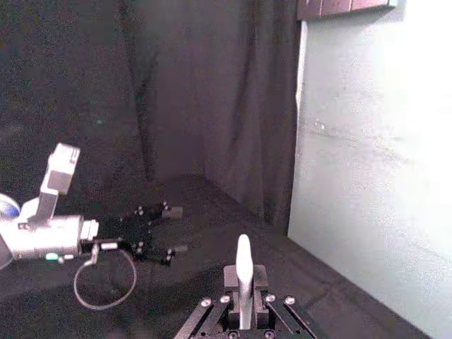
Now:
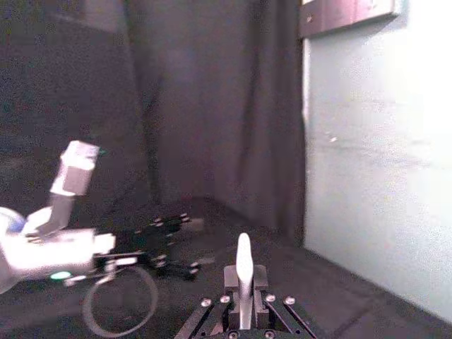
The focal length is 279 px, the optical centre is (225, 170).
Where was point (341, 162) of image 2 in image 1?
[328, 150]
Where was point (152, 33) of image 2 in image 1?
[146, 10]
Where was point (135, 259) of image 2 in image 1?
[117, 245]
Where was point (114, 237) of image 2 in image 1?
[98, 224]
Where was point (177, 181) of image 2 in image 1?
[169, 159]
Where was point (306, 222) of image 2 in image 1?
[292, 203]
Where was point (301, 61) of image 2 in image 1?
[297, 45]
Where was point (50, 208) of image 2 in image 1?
[39, 201]
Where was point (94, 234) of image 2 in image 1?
[80, 220]
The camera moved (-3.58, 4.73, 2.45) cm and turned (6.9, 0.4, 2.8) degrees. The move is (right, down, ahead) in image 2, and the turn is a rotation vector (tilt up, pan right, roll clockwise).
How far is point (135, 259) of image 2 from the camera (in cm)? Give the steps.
Match in image 1: (117, 245)
Lens distortion: small
Corrected for the turn = (117, 245) rotated by (-6.9, -0.4, -2.8) degrees = (115, 288)
Parallax in y = 288 - 259 = 29 px
Pixels from centre = 288 - 170 = 118 px
Depth = (focal length * move down - pixels from centre * move ahead) / parallax = (279 * 4.73 - 118 * 2.45) / 29 = (1319.67 - 289.1) / 29 = 1030.57 / 29 = 35.5 cm
